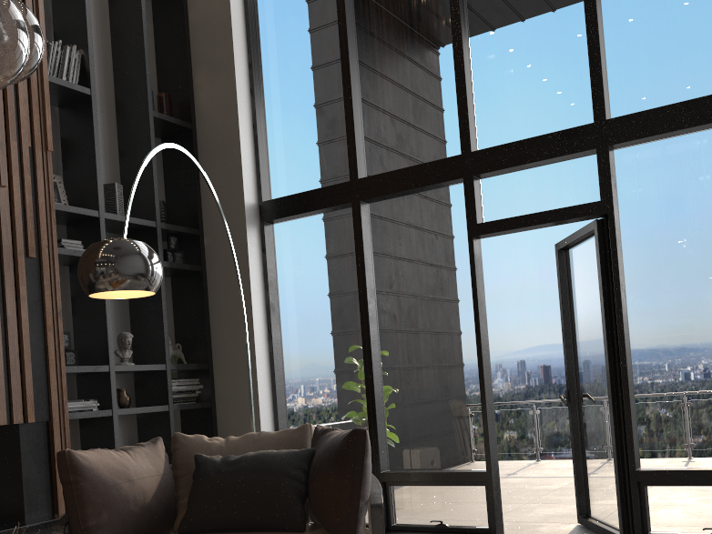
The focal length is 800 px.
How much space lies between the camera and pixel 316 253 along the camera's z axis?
5941 millimetres

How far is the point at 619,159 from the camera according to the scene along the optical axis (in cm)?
484

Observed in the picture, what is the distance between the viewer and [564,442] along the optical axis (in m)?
9.40

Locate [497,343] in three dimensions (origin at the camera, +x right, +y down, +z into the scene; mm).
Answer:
(4152, 2246, 23260)

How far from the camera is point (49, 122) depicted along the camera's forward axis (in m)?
4.92

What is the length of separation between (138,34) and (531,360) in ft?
60.9

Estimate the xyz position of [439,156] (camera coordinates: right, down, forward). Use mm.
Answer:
(559, -728, 5475)

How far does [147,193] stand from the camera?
5.85 meters

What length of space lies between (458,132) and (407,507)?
255 cm

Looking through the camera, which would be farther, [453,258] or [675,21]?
[453,258]

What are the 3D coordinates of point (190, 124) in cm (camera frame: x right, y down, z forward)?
(-126, -108, 627)

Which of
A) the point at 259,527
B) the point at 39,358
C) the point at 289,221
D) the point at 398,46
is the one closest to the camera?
the point at 259,527

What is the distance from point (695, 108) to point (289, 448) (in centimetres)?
290

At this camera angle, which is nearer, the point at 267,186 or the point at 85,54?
the point at 85,54

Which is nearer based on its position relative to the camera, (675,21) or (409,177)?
(675,21)

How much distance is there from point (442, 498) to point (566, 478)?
308 centimetres

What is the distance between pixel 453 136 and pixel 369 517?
8.98 ft

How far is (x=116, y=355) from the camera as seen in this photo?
18.1ft

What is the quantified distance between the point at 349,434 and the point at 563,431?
6.63 meters

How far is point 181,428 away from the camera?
20.0 ft

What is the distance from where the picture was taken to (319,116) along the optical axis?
19.8 feet

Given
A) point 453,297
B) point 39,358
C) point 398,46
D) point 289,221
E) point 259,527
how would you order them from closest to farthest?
point 259,527 → point 39,358 → point 453,297 → point 398,46 → point 289,221

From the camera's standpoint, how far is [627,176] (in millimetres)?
4798
